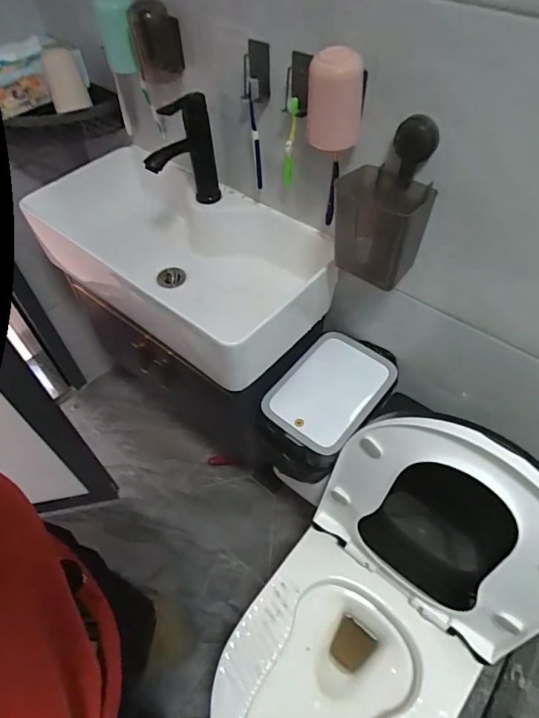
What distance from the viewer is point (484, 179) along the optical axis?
613mm

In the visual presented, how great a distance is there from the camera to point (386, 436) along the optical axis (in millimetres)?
724

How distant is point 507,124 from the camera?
545mm

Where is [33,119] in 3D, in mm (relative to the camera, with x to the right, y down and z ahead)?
(-458, -465, 867)

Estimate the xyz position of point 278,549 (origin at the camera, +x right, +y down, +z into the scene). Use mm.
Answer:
(25, 549, 1287)

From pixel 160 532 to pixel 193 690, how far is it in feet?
1.301

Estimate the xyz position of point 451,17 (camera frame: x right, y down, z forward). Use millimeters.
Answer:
(199, -374, 490)

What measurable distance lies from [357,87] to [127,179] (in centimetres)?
59.7

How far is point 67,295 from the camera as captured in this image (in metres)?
1.253

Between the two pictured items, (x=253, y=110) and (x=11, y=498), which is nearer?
(x=11, y=498)

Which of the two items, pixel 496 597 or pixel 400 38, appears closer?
pixel 400 38

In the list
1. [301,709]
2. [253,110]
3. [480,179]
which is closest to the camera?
[480,179]

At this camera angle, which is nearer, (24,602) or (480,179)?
(24,602)

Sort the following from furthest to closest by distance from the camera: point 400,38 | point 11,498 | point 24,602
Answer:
point 400,38 → point 11,498 → point 24,602

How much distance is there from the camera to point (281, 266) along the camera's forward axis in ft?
2.866

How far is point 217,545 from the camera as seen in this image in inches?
50.86

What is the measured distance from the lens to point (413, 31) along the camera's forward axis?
1.740 feet

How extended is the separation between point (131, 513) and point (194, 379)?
59.5 centimetres

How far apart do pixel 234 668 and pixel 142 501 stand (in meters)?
0.624

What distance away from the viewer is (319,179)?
2.317 feet

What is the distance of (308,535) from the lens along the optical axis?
1.005m

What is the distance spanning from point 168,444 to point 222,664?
74.9 centimetres

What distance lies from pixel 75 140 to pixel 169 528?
3.487 feet
